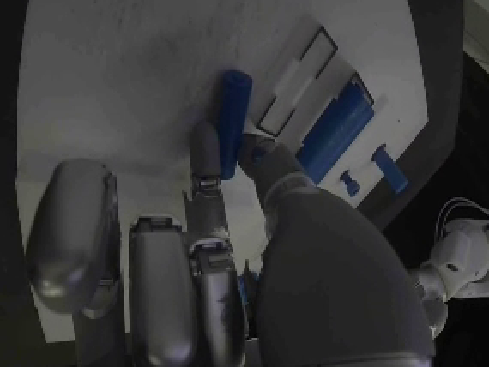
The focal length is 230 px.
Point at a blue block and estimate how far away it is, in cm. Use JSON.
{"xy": [332, 132], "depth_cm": 13.4}
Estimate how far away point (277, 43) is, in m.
0.109
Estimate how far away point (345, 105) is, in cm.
12.6
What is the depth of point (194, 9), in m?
0.081
